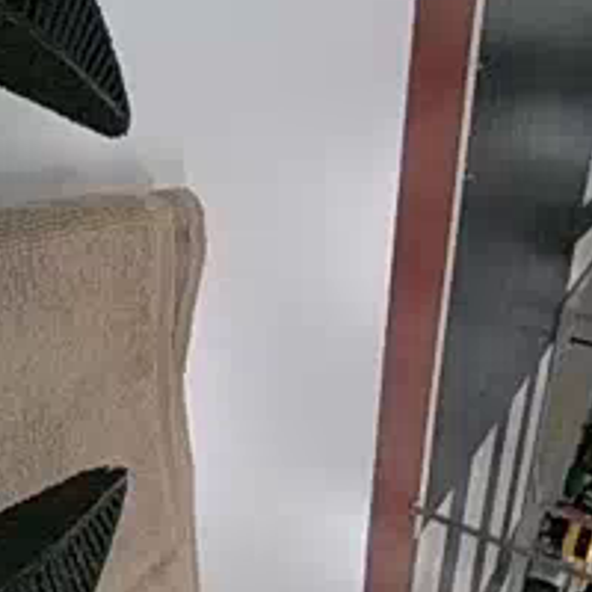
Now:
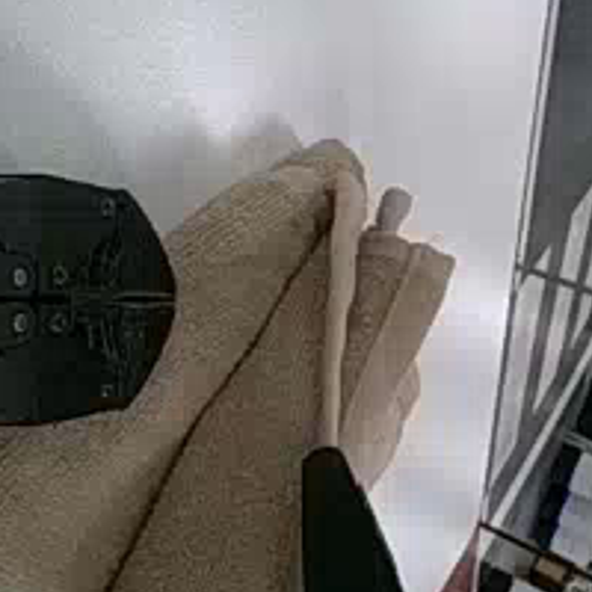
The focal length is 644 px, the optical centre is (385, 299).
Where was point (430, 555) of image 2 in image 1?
out of view
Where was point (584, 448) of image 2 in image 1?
out of view
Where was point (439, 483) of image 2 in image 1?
out of view
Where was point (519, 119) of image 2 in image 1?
[369, 378]
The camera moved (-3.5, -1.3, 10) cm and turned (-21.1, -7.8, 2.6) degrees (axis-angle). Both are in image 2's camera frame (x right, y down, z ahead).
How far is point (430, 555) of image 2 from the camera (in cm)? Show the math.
In image 1: out of view, so can't triangulate
Depth by eye ≈ 69.7 cm
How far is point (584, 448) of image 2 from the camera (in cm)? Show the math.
In image 1: out of view, so can't triangulate
Depth by eye ≈ 894.2 cm
